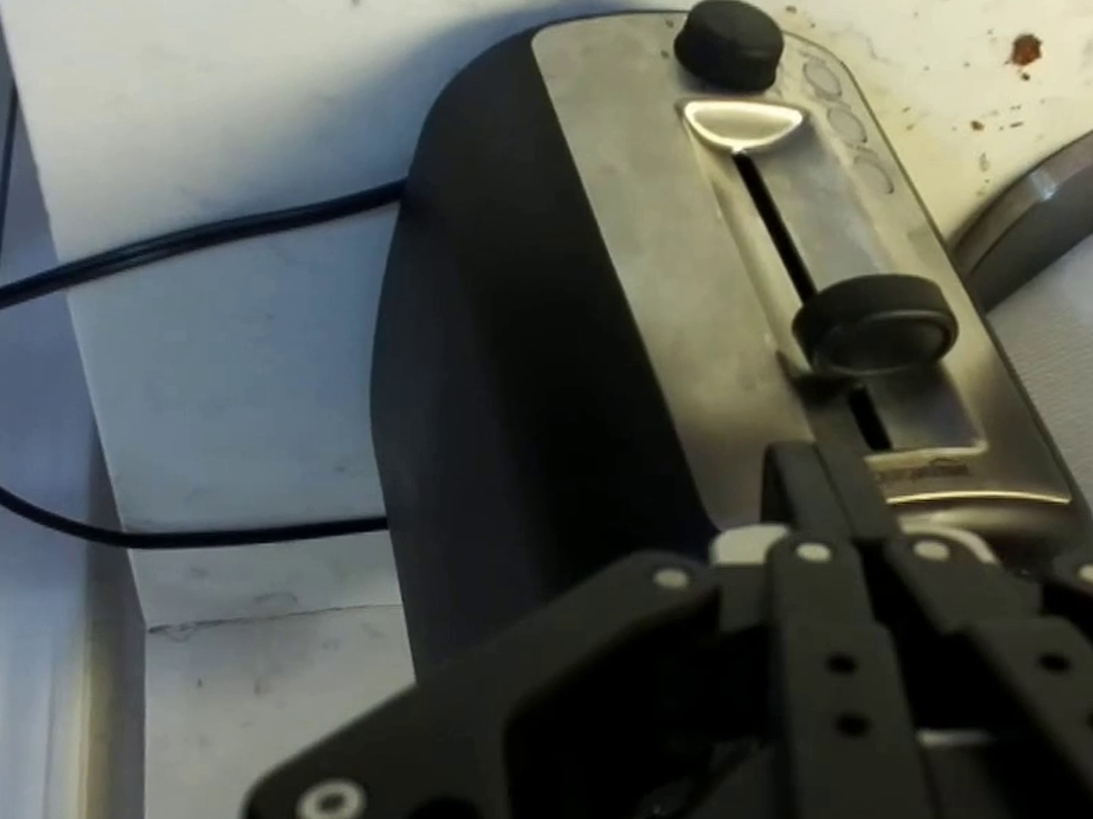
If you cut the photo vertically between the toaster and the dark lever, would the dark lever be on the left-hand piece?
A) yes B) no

B) no

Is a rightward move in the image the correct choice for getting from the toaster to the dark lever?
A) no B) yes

B) yes

